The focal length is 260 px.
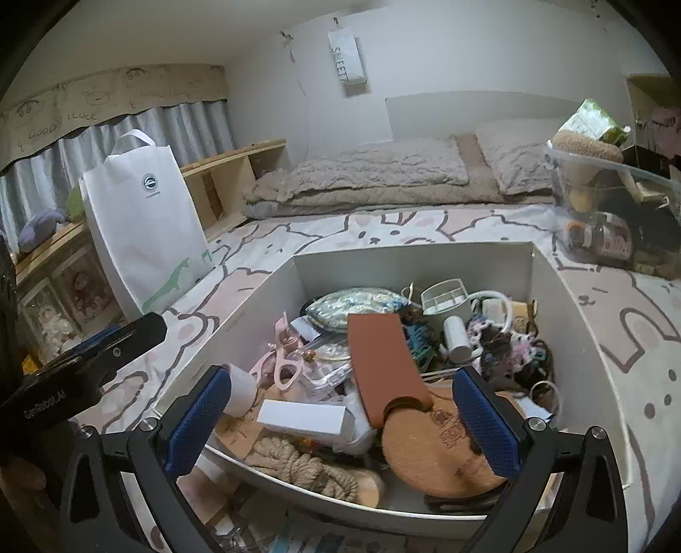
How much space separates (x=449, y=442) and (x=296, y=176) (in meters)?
0.940

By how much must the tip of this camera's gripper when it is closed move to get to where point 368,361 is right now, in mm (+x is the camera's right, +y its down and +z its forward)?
(17, 14, 56)

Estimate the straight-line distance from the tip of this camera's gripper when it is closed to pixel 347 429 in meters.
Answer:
0.049

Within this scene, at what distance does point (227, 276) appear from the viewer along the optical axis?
1.966 ft

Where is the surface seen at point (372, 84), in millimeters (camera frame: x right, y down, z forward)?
(135, -960, 922)

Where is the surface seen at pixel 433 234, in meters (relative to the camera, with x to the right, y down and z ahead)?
(0.203, -0.132, 0.559)

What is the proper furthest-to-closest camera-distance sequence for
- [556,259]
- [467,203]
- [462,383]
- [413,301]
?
1. [467,203]
2. [556,259]
3. [413,301]
4. [462,383]

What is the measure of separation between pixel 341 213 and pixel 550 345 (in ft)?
2.567

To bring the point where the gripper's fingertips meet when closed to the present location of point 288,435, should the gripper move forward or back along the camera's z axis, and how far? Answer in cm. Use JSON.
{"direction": "forward", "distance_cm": 2.9}

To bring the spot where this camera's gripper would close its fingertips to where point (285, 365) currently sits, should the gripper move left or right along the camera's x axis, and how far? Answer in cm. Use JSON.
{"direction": "left", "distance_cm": 5.4}

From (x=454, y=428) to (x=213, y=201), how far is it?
52.09 inches

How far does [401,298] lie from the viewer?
0.275m

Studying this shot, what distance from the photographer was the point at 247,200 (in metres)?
0.998

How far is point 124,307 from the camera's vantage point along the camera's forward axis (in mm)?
438

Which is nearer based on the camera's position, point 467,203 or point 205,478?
point 205,478

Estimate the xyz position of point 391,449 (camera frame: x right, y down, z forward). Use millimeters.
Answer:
(29, 94, 135)

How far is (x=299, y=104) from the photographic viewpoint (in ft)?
3.523

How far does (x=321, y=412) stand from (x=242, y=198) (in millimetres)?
1129

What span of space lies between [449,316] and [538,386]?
0.105 metres

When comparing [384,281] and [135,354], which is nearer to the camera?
[135,354]

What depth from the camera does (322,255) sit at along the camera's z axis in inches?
13.12

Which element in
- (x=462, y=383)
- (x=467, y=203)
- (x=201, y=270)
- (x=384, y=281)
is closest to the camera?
(x=462, y=383)

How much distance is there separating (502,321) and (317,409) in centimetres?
17.4

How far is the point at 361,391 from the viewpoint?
16.6 cm

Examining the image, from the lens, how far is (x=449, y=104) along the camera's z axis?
0.867 meters

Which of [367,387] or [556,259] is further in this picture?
[556,259]

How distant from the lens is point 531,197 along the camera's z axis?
2.032 feet
